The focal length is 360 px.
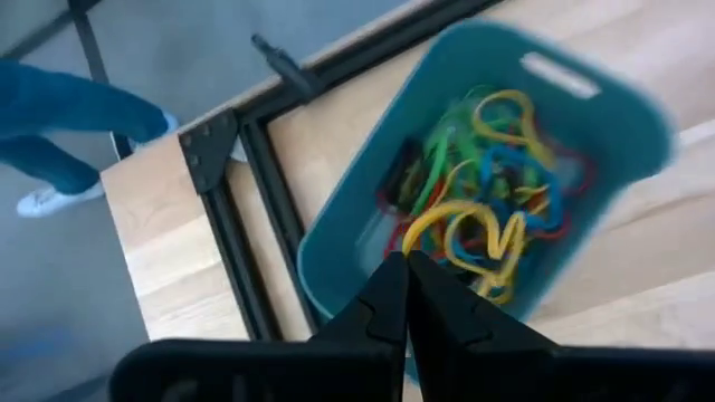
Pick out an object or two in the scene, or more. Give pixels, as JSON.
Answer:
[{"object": "yellow rubber band", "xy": [458, 229]}]

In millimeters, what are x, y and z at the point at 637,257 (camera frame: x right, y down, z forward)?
(196, 37, 253)

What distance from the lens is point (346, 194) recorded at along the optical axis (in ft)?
0.790

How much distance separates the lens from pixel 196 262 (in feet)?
1.100

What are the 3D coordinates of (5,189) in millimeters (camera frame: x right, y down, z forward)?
(-1304, -58, 1314)

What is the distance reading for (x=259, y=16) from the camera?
3.617ft

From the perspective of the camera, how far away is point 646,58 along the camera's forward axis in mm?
256

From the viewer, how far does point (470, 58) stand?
239mm

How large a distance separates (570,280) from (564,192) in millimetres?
65

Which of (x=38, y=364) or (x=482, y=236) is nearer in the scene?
(x=482, y=236)

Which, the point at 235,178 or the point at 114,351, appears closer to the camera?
the point at 235,178

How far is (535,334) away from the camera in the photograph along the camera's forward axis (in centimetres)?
6.0

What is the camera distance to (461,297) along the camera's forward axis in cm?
7.4

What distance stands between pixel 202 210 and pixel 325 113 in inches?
5.72

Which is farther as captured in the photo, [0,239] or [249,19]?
[0,239]

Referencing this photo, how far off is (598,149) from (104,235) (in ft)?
4.591

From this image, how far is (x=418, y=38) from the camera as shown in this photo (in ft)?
0.954

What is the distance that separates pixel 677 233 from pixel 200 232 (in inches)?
14.91
